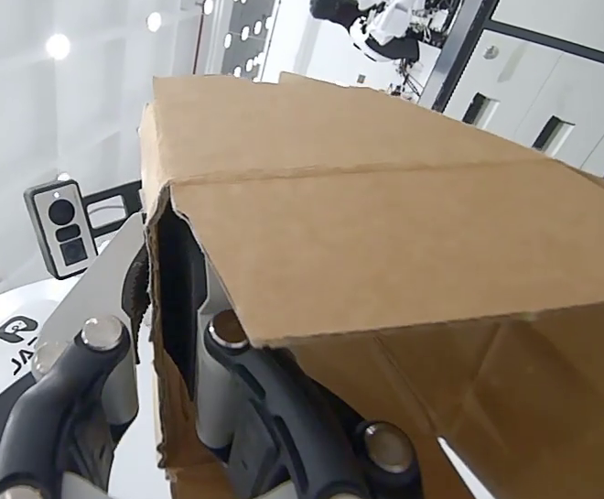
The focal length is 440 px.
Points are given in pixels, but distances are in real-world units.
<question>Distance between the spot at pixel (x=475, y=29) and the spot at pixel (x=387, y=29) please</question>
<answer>It's about 1.14 m.</answer>
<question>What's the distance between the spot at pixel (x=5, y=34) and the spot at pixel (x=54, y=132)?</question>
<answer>My estimate is 1.09 m.</answer>
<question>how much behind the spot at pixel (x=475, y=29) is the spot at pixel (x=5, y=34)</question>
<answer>By about 2.12 m.</answer>
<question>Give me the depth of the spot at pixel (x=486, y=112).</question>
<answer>Maybe 0.88 m.</answer>
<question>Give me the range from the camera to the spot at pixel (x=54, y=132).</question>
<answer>Looks like 3.86 m.</answer>
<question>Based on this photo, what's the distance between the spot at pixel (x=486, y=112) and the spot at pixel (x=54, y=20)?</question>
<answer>approx 3.95 m</answer>
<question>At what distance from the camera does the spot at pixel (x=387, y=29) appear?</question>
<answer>I'd estimate 1.84 m.</answer>
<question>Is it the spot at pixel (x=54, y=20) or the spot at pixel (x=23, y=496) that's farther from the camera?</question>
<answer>The spot at pixel (x=54, y=20).</answer>
